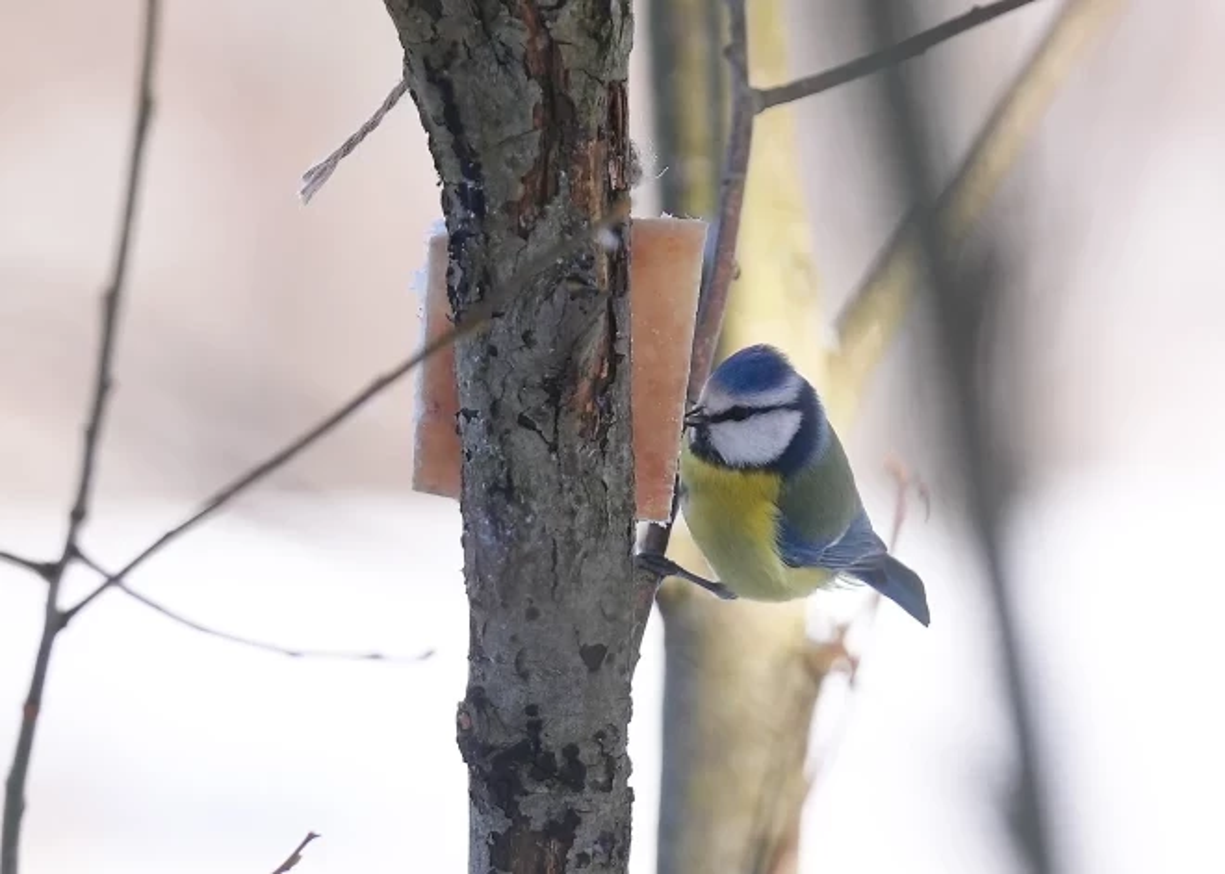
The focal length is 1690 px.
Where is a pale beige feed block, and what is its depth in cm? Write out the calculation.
Location: (646, 359)
Opposite edges: (416, 429), (695, 318)
Size in pixels = √((695 − 416)² + (429 − 318)²) = 300 px
Physical size ≈ 10.9 cm
Depth = focal length × physical size / size in pixels = 1690 × 10.9 / 300 = 61.4 cm
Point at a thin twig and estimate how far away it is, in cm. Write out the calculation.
Location: (359, 399)
Opposite edges: (64, 616), (626, 205)
Size in pixels = √((626 − 64)² + (616 − 205)²) = 696 px
Physical size ≈ 18.5 cm
Depth = focal length × physical size / size in pixels = 1690 × 18.5 / 696 = 44.9 cm
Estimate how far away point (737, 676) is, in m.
0.836
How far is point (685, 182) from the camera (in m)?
0.811
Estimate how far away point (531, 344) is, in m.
0.501
